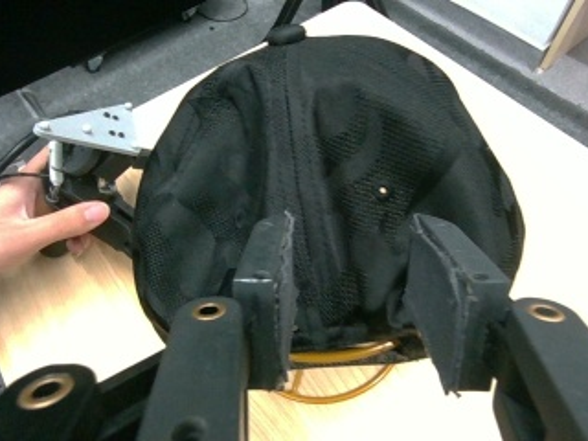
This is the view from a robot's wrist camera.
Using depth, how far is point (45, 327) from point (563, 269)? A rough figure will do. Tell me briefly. approx 19 in
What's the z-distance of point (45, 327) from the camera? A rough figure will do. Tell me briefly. 15 in from the camera.
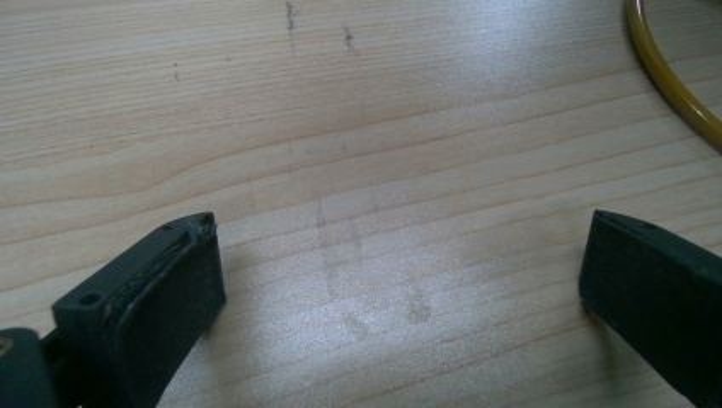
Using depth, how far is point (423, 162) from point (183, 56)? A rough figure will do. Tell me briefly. approx 4 in
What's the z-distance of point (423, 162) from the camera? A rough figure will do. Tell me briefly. 5 in from the camera.
